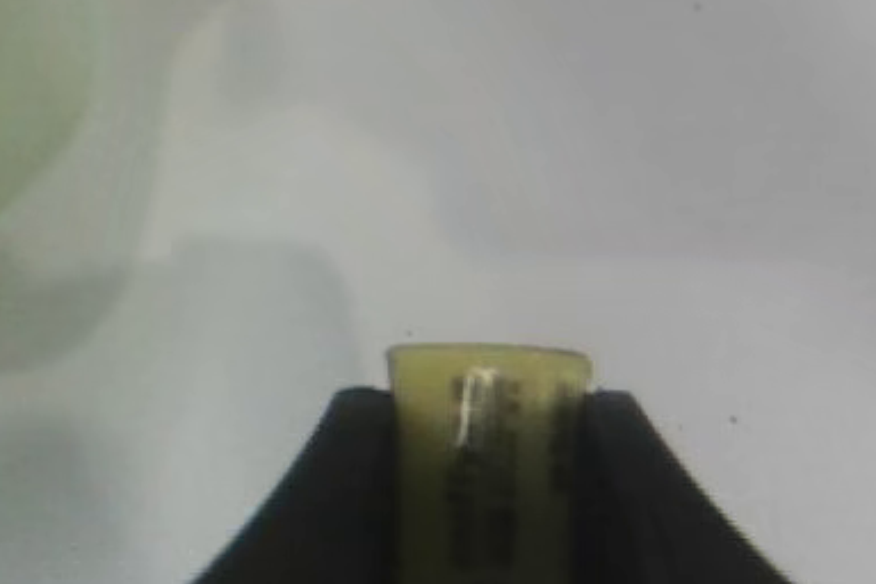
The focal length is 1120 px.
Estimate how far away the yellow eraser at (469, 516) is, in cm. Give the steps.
Physical size ≈ 1.6 cm
Opposite edges: (400, 516), (569, 516)
Size in the image = 569 - 400 = 169 px
Depth = focal length · physical size / size in the image = 1120 · 1.6 / 169 = 10.6 cm
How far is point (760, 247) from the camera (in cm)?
19.2
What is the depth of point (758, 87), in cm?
19.6
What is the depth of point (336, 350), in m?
0.192
